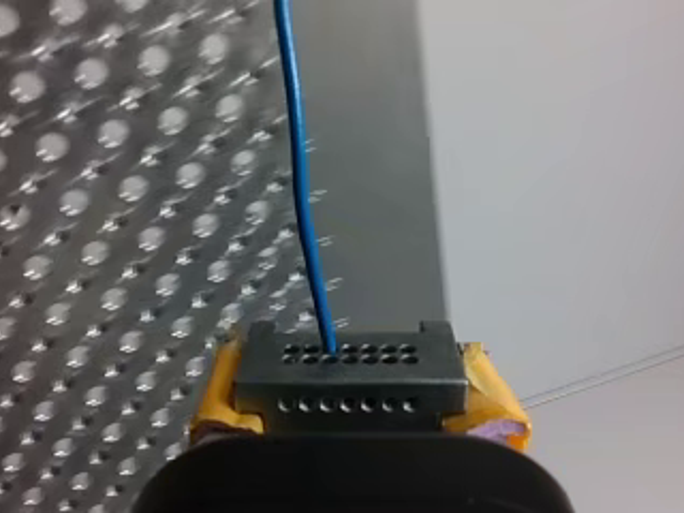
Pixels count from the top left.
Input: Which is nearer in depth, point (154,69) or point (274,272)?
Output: Point (154,69) is nearer the lens.
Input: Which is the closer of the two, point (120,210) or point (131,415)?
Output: Point (120,210) sits closer.
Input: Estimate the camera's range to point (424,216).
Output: Looks like 0.264 m.
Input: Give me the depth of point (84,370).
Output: 0.250 m, roughly.
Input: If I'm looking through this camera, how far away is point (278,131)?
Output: I'd say 0.232 m.
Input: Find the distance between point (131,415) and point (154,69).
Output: About 0.140 m, straight-line.
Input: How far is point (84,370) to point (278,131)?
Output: About 0.120 m, straight-line.
